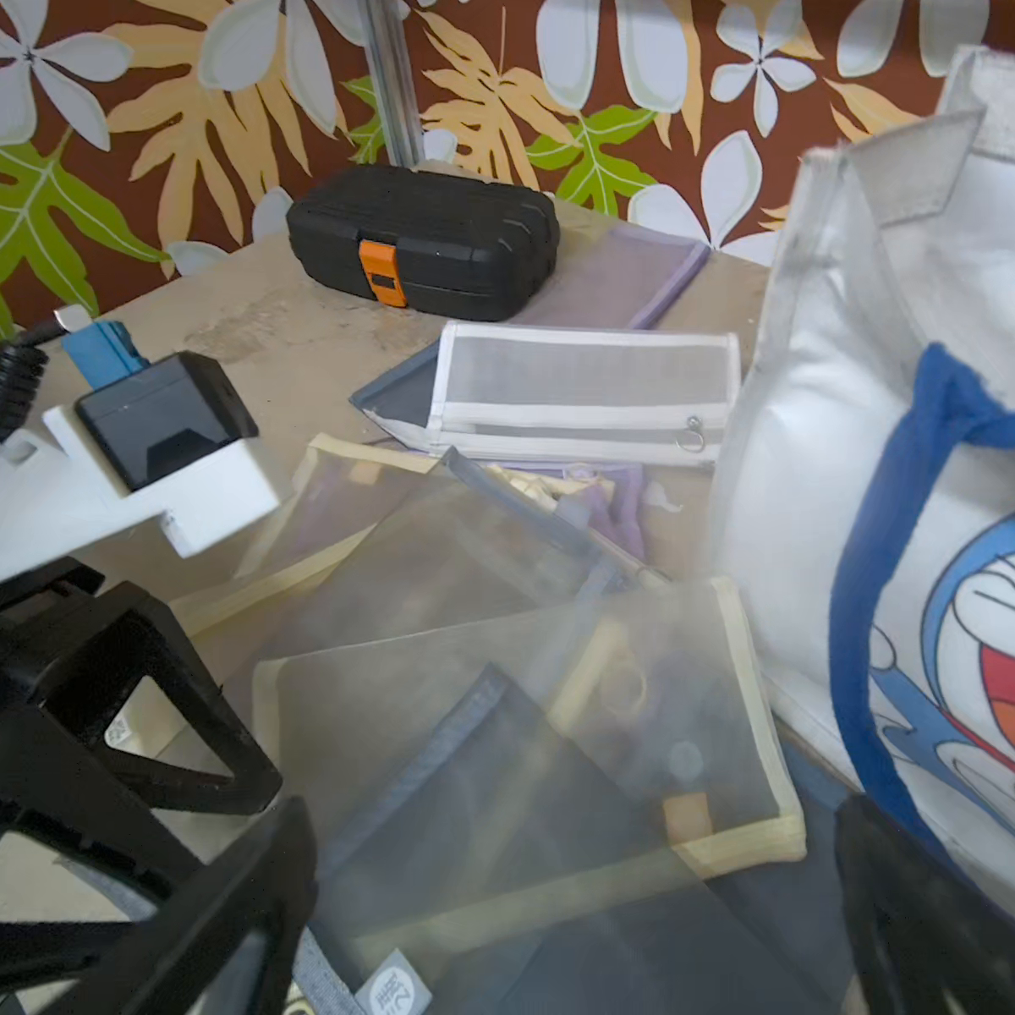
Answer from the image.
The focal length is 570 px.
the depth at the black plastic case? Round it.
0.50 m.
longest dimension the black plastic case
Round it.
0.26 m.
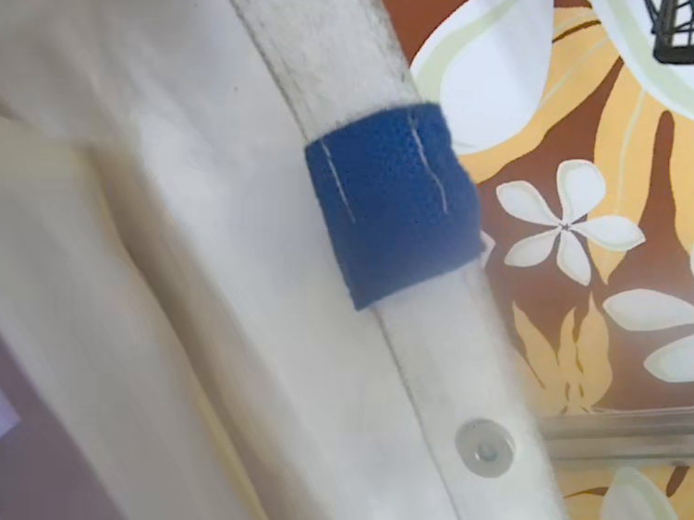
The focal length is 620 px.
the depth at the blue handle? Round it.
0.14 m.
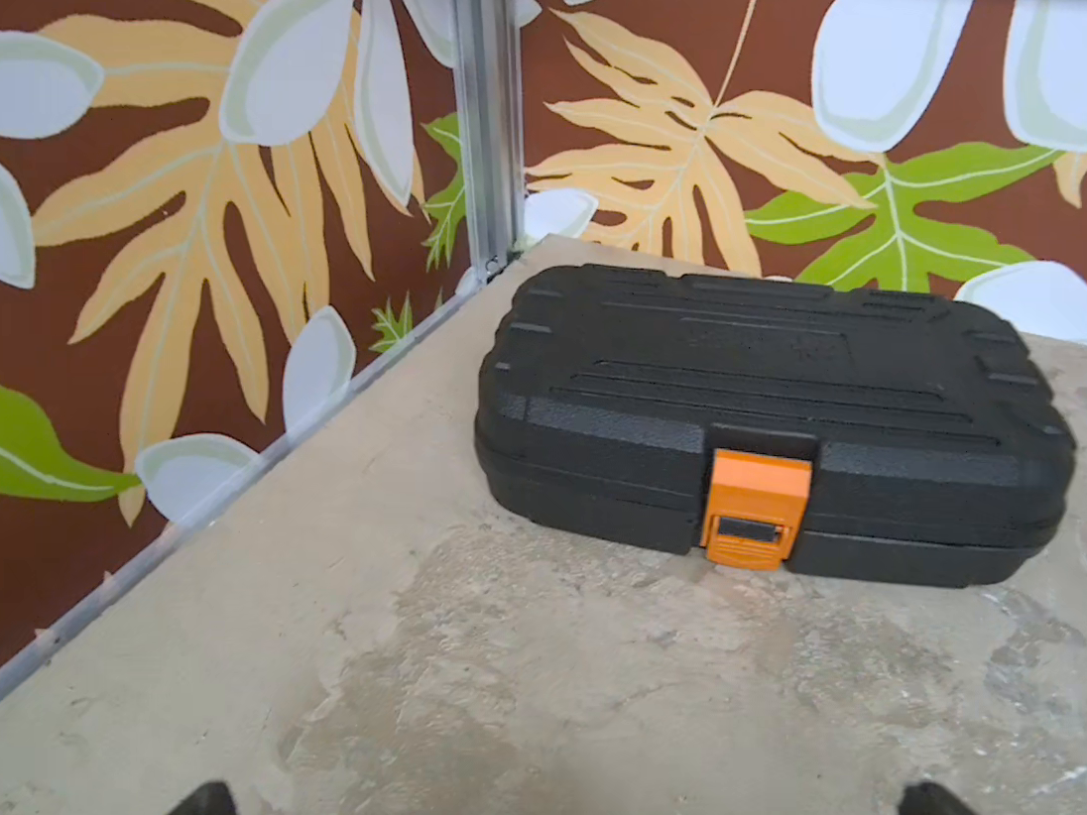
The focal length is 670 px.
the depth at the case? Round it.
0.28 m.
